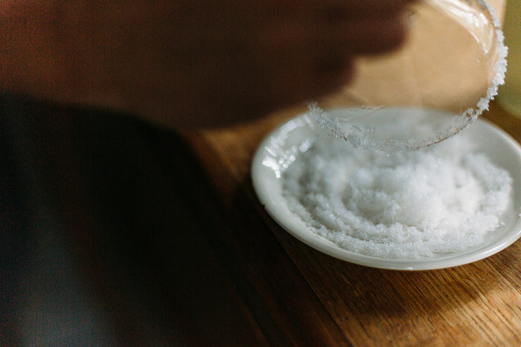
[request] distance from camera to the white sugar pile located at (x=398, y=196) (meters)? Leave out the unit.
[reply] 0.238
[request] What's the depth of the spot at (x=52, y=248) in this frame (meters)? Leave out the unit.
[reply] 0.270
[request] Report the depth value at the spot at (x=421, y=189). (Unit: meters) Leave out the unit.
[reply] 0.242
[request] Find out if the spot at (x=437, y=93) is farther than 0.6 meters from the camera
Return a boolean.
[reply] False
